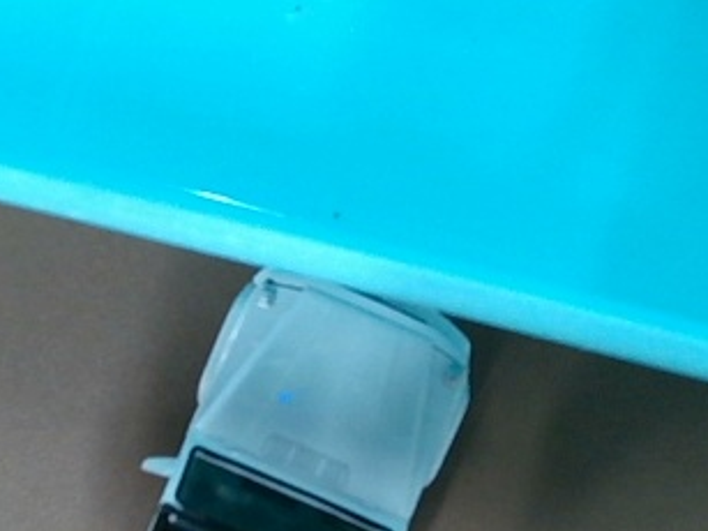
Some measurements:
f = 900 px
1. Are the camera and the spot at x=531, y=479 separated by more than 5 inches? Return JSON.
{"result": true}
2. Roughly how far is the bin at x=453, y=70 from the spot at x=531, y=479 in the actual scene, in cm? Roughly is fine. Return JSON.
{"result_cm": 9}
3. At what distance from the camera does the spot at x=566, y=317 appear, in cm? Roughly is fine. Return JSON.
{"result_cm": 12}
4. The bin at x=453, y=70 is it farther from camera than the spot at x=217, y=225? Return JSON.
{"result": true}
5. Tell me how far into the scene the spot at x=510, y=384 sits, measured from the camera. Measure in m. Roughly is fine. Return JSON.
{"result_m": 0.20}
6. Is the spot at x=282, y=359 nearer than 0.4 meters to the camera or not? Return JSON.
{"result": true}
